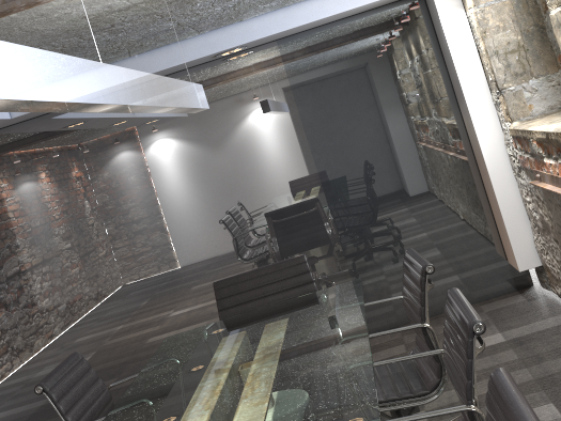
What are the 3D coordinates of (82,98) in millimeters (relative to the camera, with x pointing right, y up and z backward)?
(-444, 251, -2119)

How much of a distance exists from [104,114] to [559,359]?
10.7ft

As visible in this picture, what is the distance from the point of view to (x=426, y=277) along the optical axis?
3.35 metres

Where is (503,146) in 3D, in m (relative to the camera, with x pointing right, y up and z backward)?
(1.34, 0.38, -5.68)

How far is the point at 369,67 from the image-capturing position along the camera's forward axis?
6.06 meters

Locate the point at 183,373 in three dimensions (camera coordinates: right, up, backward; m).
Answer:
(-0.35, -0.58, -3.47)

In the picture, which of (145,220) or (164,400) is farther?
(145,220)

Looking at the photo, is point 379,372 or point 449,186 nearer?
point 379,372

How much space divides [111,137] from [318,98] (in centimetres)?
139

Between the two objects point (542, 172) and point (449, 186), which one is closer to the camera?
point (542, 172)

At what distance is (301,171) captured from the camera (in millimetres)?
6181

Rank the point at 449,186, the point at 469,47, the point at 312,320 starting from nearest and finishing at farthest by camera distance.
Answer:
1. the point at 312,320
2. the point at 469,47
3. the point at 449,186

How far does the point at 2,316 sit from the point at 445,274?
293 cm

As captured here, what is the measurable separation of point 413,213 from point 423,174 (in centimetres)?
26

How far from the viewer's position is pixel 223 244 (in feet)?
20.5

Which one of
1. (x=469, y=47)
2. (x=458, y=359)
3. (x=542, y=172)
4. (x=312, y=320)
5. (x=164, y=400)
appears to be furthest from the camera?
(x=469, y=47)

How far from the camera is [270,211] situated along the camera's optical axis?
622cm

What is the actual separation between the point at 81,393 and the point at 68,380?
8cm

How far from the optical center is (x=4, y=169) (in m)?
6.30

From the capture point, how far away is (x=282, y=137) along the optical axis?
243 inches

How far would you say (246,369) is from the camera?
323cm

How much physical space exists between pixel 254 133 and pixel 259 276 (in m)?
1.77

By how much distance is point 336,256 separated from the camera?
20.4 ft
